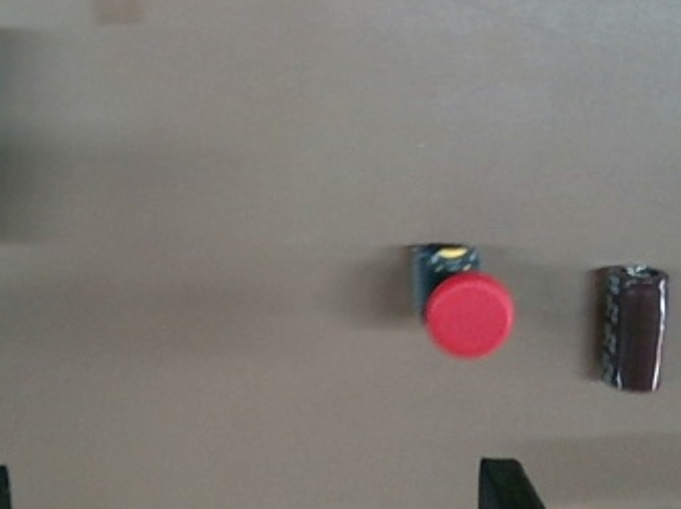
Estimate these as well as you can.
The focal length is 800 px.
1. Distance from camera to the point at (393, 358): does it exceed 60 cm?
No.
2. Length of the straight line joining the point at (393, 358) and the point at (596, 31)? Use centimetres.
About 20.1 cm.
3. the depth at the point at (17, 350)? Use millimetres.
About 418 mm.
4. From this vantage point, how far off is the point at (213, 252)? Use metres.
About 0.414 m.
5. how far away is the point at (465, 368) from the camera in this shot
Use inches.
About 17.3 in.
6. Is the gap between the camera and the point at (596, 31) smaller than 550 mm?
Yes.
